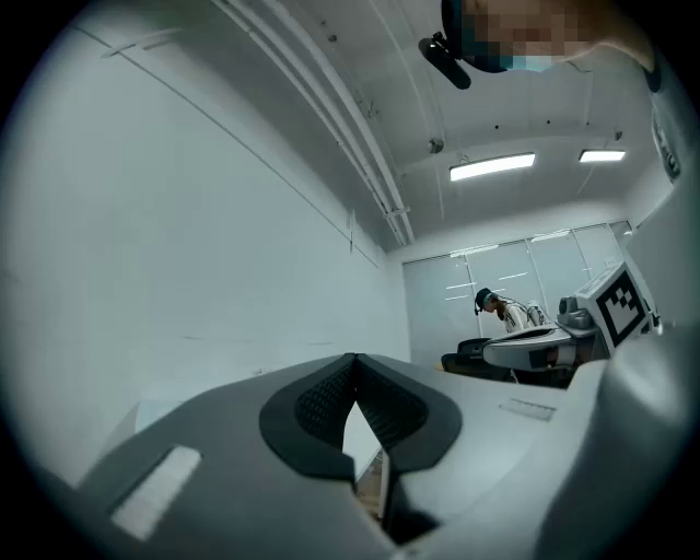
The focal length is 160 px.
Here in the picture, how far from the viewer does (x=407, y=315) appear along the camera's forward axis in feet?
8.237

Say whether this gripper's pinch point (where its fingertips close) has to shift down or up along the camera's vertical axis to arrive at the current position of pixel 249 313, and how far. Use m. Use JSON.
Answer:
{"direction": "down", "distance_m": 0.117}

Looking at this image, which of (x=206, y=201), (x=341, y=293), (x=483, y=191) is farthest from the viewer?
(x=483, y=191)

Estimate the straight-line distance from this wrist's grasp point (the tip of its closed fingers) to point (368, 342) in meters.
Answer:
1.774

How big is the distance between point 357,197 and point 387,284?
1483 millimetres

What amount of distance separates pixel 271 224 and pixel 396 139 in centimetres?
214.6

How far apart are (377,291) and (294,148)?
75.82 inches

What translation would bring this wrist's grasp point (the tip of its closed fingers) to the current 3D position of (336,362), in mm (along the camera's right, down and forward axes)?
(-18, 1, -10)

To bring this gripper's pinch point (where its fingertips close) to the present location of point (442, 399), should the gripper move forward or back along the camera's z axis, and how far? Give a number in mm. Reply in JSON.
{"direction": "back", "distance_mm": 57}

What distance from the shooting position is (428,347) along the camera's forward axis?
222.9 cm

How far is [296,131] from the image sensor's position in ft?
4.105

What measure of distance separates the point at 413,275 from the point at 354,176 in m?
1.844

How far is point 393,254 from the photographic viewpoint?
9.573 ft

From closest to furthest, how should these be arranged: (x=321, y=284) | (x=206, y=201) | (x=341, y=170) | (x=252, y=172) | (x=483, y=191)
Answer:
(x=206, y=201)
(x=252, y=172)
(x=321, y=284)
(x=341, y=170)
(x=483, y=191)

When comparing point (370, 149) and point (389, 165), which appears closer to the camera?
point (370, 149)

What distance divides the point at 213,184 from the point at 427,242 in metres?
2.886

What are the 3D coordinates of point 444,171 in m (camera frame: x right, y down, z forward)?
(1.452, -1.674, 2.119)

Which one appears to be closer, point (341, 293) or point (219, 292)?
point (219, 292)

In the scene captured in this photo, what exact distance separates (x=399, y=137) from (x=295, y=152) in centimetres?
152.2

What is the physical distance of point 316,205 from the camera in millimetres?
1339

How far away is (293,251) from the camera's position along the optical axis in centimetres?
104.2

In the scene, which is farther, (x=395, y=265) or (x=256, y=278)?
(x=395, y=265)

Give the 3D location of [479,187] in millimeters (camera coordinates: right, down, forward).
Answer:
(2360, -1673, 2374)

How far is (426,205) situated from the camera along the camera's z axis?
289.4 centimetres

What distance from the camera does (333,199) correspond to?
1.671 metres

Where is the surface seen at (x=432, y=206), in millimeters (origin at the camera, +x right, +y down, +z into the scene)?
(1543, -1374, 2826)

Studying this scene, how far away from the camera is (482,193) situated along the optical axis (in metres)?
2.397
